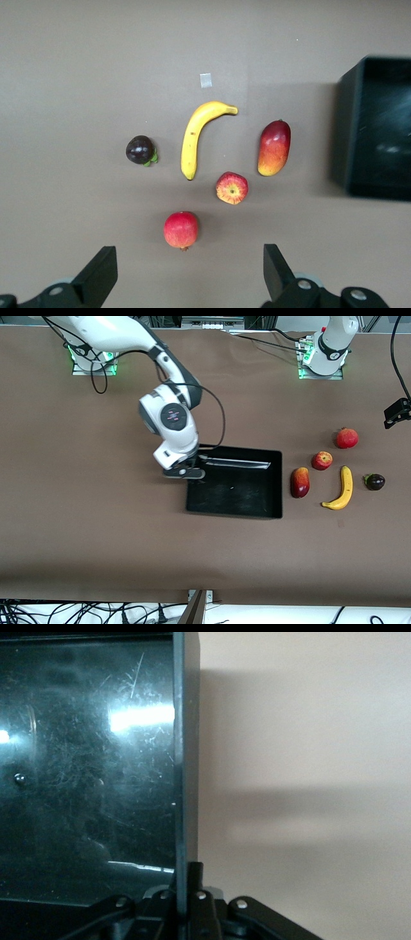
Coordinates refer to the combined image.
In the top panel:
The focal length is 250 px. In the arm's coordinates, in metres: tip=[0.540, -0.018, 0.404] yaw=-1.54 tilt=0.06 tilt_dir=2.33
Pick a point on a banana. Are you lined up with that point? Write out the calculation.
Banana: at (196, 136)
Where the gripper would land: (210, 160)
Gap right in the image ≈ -0.030 m
Gap up in the image ≈ 0.059 m
Image right, in the arm's axes = (cos(yaw), sin(yaw)) = (cos(-1.54), sin(-1.54)) = (0.031, -1.000)
Image up, in the arm's axes = (-sin(yaw), cos(yaw)) = (1.000, 0.031)
Move = gap right * image right + gap up * image up = -0.030 * (0.031, -1.000) + 0.059 * (1.000, 0.031) = (0.058, 0.032) m
Goal = tip + move = (0.540, -0.018) + (0.058, 0.032) = (0.598, 0.014) m
Length of the move = sqrt(0.058^2 + 0.032^2) = 0.066 m
Lined up (within 0.02 m)? 0.066 >= 0.02, so no
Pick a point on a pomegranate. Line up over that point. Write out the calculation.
Pomegranate: at (181, 230)
Where the gripper would land: (210, 160)
Gap right in the image ≈ -0.063 m
Gap up in the image ≈ -0.137 m
Image right, in the arm's axes = (cos(yaw), sin(yaw)) = (cos(-1.54), sin(-1.54)) = (0.031, -1.000)
Image up, in the arm's axes = (-sin(yaw), cos(yaw)) = (1.000, 0.031)
Move = gap right * image right + gap up * image up = -0.063 * (0.031, -1.000) + (-0.137) * (1.000, 0.031) = (-0.139, 0.059) m
Goal = tip + move = (0.540, -0.018) + (-0.139, 0.059) = (0.401, 0.041) m
Length of the move = sqrt((-0.139)^2 + 0.059^2) = 0.151 m
Lined up to begin with (within 0.02 m)? 0.151 >= 0.02, so no
